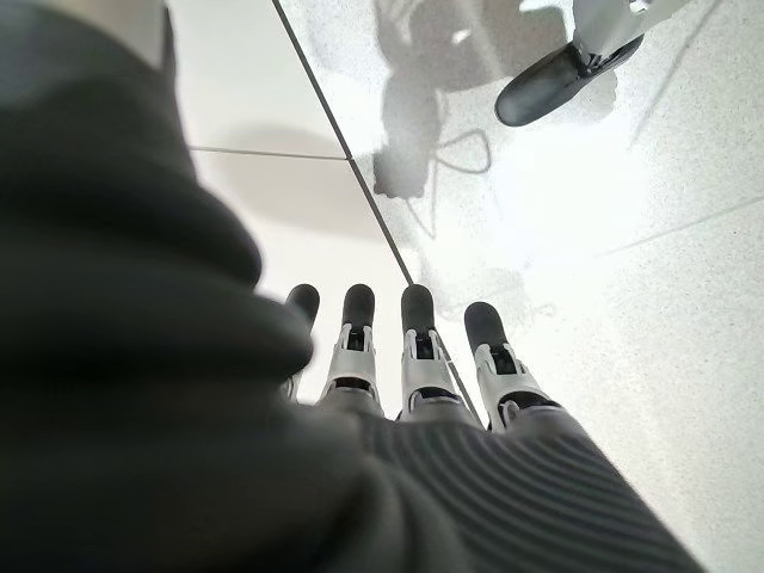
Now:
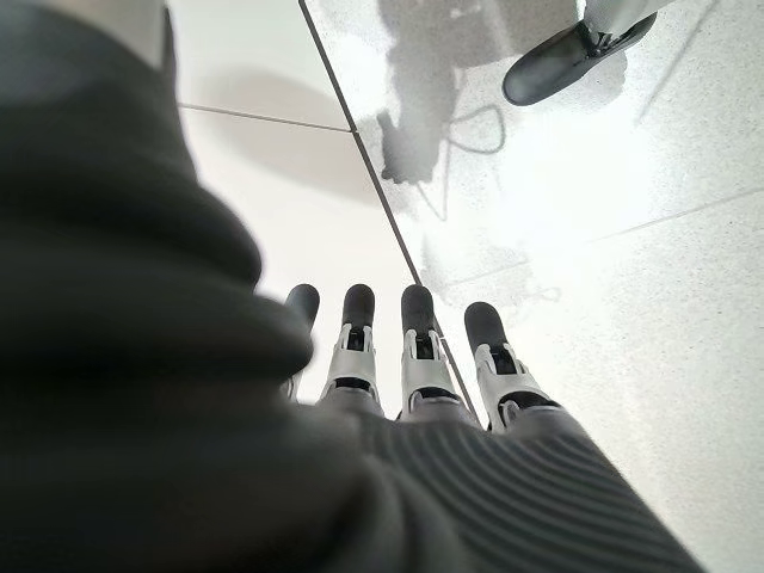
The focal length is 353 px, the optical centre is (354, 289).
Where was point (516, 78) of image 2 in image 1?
[508, 100]
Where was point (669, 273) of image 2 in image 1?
[676, 287]
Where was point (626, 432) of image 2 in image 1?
[645, 452]
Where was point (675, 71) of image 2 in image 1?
[666, 86]
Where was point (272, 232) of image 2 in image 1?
[272, 266]
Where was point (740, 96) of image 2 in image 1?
[734, 107]
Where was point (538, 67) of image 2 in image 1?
[530, 88]
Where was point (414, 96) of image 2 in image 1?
[408, 121]
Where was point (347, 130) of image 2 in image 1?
[344, 158]
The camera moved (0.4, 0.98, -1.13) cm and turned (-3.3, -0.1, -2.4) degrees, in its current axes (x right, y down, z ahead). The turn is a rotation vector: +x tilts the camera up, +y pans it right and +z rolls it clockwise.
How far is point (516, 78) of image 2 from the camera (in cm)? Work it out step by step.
In image 1: (508, 100)
Lens distortion: small
Without the rotation = (508, 100) rotated by (3.3, 0.1, 2.4) degrees = (522, 80)
Shift in x = 522 − 516 = 6 px, too small to triangulate
Estimated depth ≈ 49.7 cm
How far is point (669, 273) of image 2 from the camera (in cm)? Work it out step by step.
In image 1: (676, 287)
Lens distortion: small
Without the rotation = (676, 287) rotated by (3.3, 0.1, 2.4) degrees = (678, 280)
Shift in x = 678 − 669 = 9 px, too small to triangulate
Estimated depth ≈ 52.3 cm
